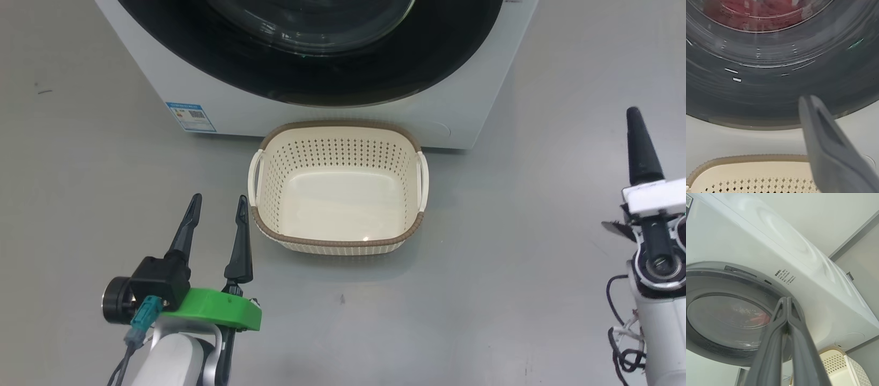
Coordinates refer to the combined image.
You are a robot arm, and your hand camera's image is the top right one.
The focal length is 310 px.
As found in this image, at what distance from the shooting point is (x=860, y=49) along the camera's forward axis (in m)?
0.410

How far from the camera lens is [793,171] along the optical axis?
0.533 metres

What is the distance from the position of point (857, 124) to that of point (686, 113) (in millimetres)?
270

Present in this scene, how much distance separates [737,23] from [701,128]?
0.179m

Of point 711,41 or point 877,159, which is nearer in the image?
point 711,41

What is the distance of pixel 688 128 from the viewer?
481 mm

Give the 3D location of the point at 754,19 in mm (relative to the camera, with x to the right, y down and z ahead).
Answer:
(-45, -122, 486)

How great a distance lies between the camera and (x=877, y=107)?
0.505 meters

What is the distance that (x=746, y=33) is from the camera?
468 mm

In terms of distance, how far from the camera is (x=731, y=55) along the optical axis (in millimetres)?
429

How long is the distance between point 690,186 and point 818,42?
0.274 m

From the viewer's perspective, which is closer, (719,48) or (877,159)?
(719,48)

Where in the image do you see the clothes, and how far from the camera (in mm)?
[754, 7], 484 mm

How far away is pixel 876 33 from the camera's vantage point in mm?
400

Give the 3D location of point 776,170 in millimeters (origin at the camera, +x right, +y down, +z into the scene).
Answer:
(-13, 124, 527)

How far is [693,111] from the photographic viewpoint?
413 millimetres

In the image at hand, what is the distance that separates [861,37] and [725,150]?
280mm
